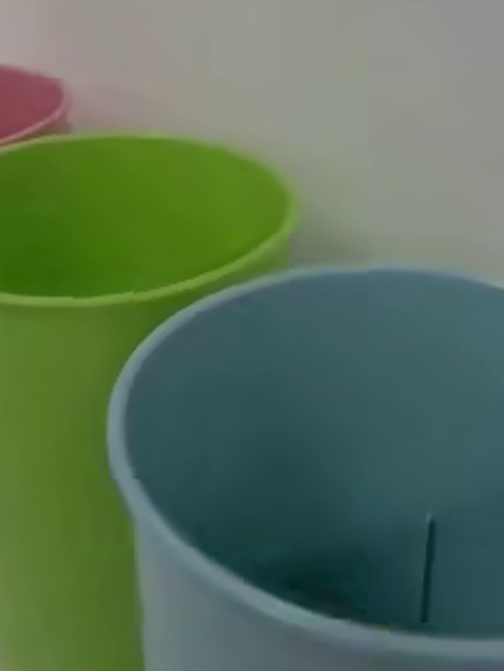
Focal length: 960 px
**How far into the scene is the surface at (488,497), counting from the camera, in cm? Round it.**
36 cm

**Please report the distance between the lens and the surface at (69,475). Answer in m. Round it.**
0.36 m

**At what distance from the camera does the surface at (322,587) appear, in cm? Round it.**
40 cm

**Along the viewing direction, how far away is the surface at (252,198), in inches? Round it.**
17 in

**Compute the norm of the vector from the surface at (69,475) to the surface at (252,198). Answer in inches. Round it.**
6 in

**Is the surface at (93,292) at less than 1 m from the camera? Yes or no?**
yes

